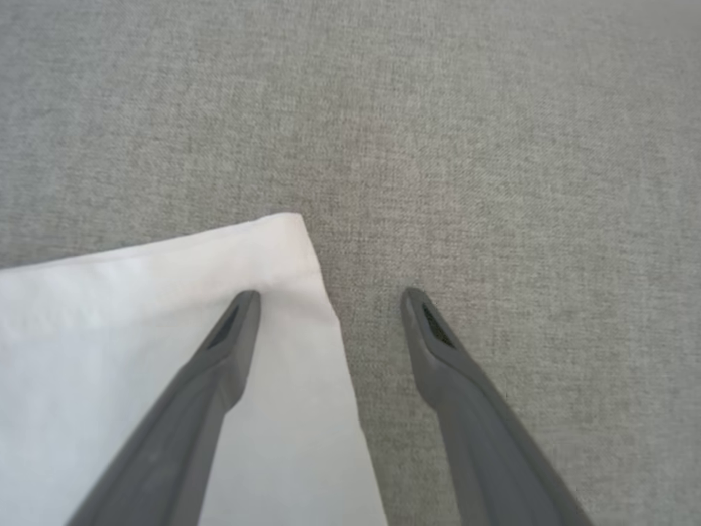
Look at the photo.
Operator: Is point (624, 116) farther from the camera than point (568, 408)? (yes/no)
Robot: Yes.
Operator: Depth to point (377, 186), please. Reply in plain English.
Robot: Seen from the camera, point (377, 186) lies at a depth of 13.7cm.
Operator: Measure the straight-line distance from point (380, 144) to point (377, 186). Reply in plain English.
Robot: From point (380, 144) to point (377, 186) it is 1.7cm.
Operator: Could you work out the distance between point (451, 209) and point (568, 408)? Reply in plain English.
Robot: The estimated distance from point (568, 408) to point (451, 209) is 8.4cm.
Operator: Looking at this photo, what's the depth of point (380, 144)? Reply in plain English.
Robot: Point (380, 144) has a depth from the camera of 14.0cm.
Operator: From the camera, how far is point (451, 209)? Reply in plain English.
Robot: By my estimate, point (451, 209) is 13.7cm from the camera.
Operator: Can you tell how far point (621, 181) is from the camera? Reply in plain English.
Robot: Point (621, 181) has a depth from the camera of 14.4cm.
